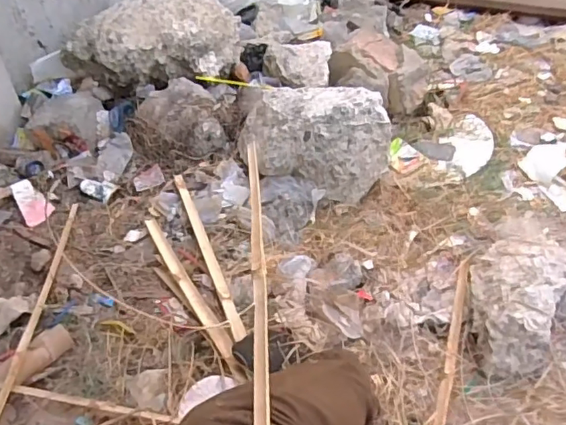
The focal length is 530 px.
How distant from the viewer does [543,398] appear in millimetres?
868

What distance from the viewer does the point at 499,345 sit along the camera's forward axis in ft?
2.919

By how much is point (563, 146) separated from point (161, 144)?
0.963 metres

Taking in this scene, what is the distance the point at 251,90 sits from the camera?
4.661ft

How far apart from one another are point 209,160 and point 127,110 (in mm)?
293

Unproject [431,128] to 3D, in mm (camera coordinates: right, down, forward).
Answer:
(383, -217, 1389)

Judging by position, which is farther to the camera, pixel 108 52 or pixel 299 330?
pixel 108 52

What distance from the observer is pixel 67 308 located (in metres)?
0.991

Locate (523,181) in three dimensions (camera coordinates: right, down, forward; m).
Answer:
(0.564, -0.072, 1.267)

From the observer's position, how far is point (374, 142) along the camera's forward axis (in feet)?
3.765

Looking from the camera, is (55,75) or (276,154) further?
(55,75)

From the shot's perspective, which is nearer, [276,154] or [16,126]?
[276,154]

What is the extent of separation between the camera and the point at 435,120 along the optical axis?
1.385 m

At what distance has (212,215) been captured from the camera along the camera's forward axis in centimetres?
119.5

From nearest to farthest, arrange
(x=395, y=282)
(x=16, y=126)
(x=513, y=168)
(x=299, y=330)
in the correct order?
(x=299, y=330)
(x=395, y=282)
(x=513, y=168)
(x=16, y=126)

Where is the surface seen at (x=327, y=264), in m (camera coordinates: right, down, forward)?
(0.092, 0.107, 1.100)

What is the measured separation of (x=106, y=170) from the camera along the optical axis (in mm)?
1318

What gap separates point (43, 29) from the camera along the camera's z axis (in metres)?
1.482

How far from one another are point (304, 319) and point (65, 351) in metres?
0.428

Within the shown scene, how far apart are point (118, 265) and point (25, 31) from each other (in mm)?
798

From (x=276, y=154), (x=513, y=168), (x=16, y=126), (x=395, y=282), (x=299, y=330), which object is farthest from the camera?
(x=16, y=126)

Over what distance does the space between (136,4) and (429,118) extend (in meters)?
0.828

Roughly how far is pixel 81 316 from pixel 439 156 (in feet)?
2.965
